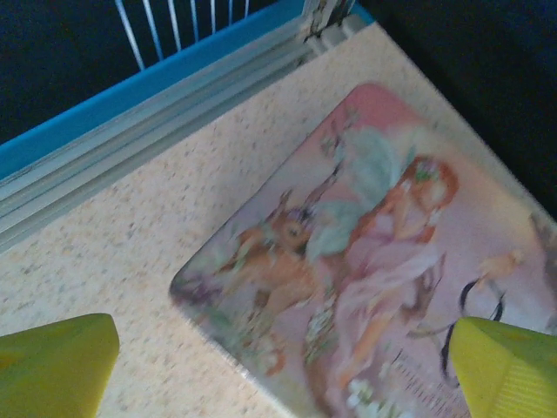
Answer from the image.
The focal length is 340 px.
Question: How much farther away does the spot at pixel (x=225, y=104) sit than the spot at pixel (x=459, y=192)?
Answer: 95 millimetres.

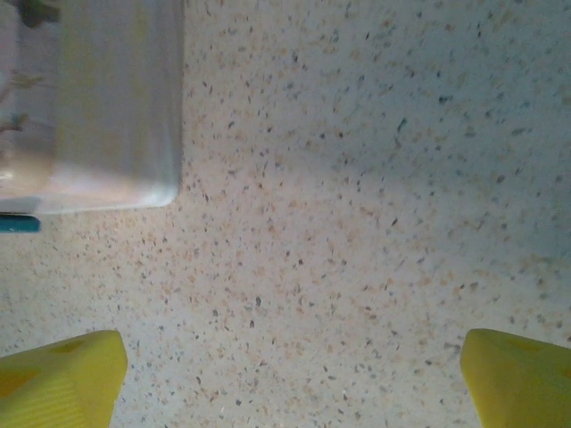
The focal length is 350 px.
Question: How much farther away does the spot at pixel (x=461, y=57) sit than the spot at pixel (x=74, y=366)?
Answer: 62 millimetres.

